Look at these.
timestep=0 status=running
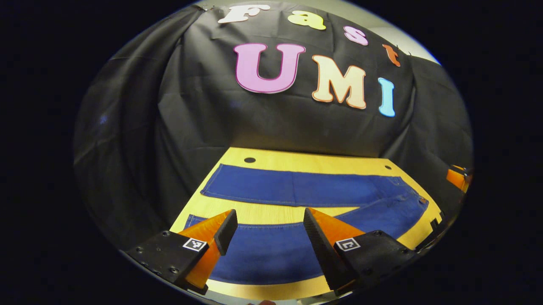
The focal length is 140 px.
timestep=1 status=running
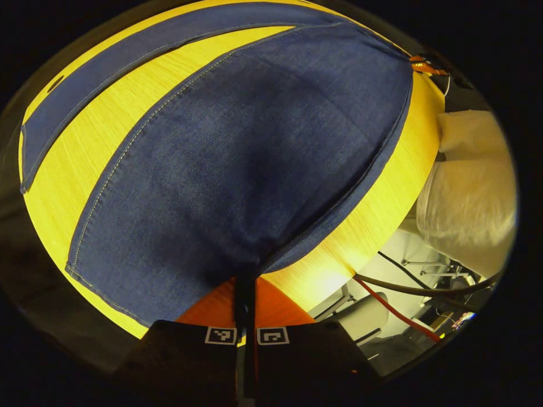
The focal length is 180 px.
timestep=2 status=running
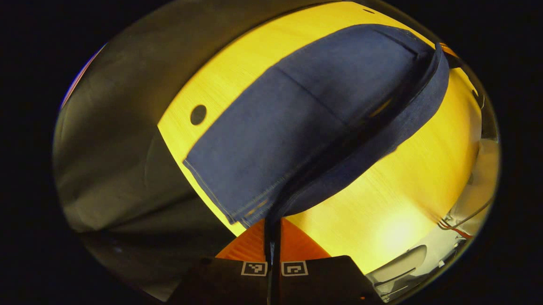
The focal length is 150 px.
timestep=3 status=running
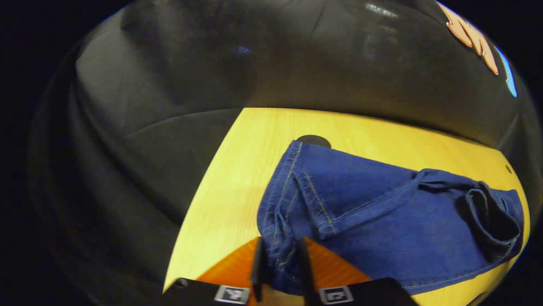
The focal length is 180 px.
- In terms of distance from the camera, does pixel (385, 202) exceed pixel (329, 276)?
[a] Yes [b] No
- a
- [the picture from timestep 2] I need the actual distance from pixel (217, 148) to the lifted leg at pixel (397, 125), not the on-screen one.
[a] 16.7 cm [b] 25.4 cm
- b
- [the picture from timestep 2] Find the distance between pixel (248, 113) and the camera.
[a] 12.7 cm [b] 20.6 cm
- b
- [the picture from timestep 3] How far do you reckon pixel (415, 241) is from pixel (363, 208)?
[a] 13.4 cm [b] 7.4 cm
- b
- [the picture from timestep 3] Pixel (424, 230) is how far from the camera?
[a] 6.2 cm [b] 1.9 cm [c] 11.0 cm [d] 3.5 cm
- c
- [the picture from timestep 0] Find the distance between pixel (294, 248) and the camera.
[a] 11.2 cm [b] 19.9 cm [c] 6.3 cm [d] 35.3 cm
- b
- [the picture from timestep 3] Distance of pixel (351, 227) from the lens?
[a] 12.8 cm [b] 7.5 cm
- a
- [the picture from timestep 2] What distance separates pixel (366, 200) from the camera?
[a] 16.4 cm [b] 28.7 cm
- a
